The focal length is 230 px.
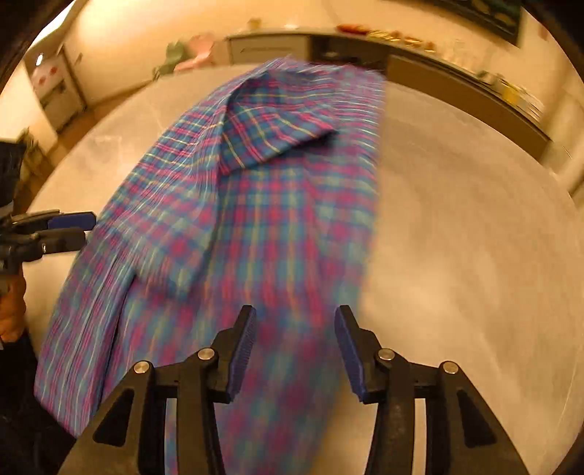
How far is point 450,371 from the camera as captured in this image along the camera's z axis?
0.200ft

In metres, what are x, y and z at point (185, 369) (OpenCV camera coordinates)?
(-0.039, 0.043, 0.067)

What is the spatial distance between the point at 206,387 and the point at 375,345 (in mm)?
70

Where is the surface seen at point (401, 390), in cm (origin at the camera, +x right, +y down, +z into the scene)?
(3.5, 4.5, 5.7)

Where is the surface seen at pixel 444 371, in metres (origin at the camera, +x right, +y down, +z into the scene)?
(0.058, 0.046, 0.062)

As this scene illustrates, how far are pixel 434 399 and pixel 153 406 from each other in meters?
0.100

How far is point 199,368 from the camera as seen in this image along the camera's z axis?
68 millimetres

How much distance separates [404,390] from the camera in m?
0.056

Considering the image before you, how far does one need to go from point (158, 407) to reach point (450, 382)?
0.107 metres

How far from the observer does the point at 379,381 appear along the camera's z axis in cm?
6.6

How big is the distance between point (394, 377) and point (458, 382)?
2.7cm

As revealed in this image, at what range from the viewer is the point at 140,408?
4.4 centimetres

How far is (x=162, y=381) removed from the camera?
63mm

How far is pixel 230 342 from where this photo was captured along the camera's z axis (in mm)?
89

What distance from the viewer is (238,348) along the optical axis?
87 mm

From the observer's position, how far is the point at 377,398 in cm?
6.3
